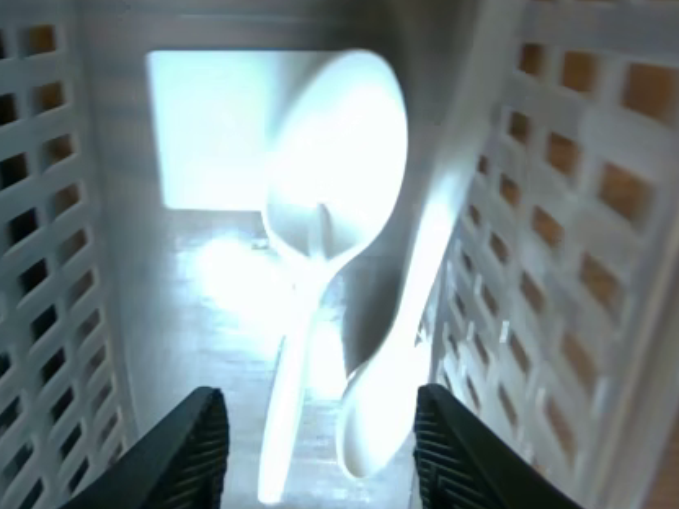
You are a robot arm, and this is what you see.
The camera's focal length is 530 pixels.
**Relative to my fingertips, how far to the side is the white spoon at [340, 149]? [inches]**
0.3 right

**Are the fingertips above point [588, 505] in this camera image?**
yes

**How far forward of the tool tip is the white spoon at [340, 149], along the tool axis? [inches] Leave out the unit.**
2.6

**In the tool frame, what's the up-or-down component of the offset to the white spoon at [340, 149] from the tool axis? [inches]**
1.3 up

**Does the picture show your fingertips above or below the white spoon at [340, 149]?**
below

